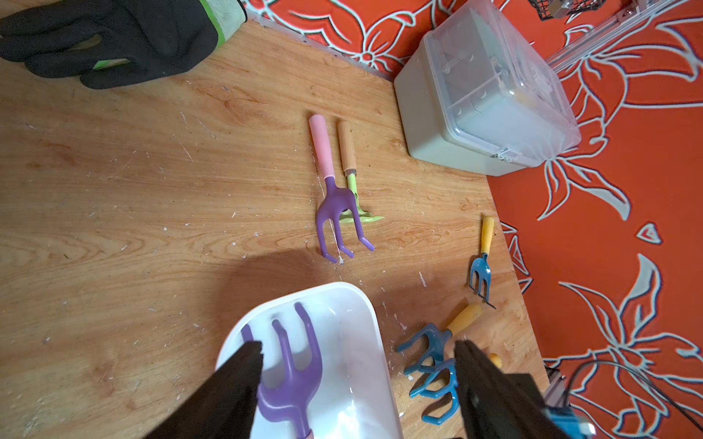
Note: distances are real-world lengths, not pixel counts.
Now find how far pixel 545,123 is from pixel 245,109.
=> 53.7 centimetres.
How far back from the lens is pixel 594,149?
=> 60.1 centimetres.
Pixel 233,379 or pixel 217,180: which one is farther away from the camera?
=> Pixel 217,180.
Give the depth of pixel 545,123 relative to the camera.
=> 47.7 centimetres.
